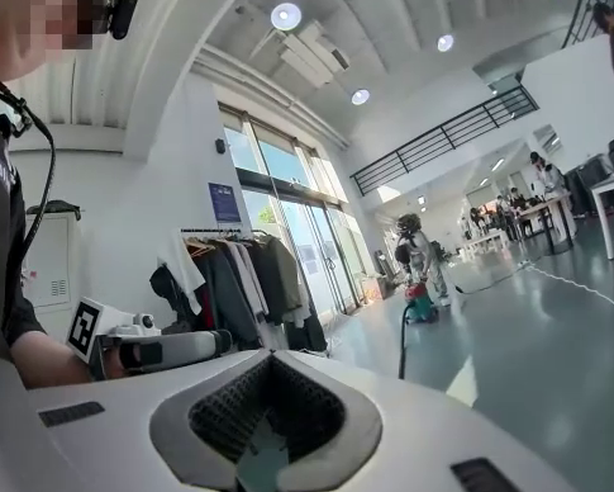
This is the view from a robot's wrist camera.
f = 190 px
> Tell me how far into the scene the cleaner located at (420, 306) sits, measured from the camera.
Around 217.8 cm
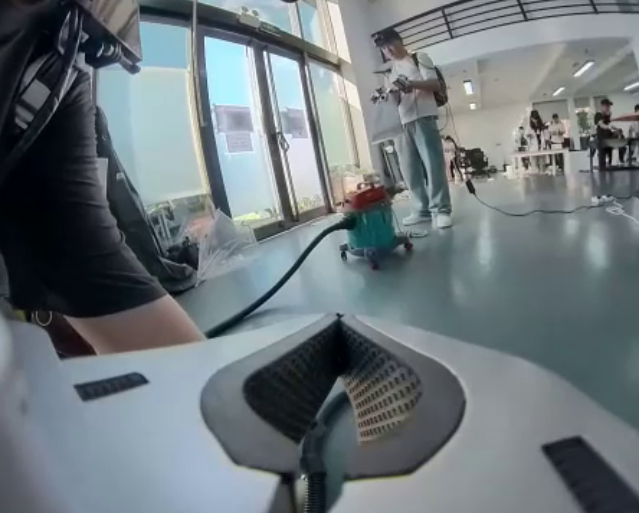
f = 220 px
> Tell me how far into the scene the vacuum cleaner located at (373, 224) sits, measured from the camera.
Around 121.4 cm
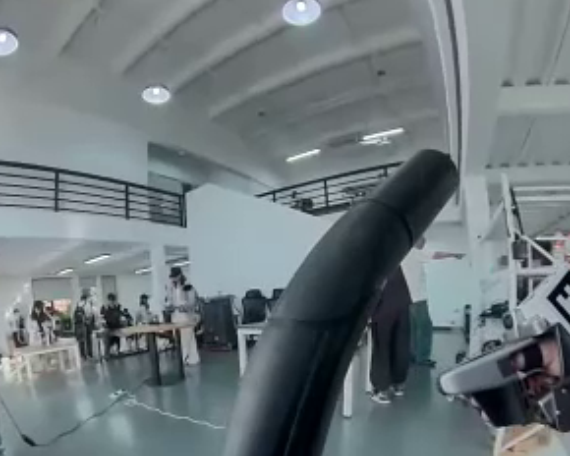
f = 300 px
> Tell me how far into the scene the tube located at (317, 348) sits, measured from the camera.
Around 10.7 cm
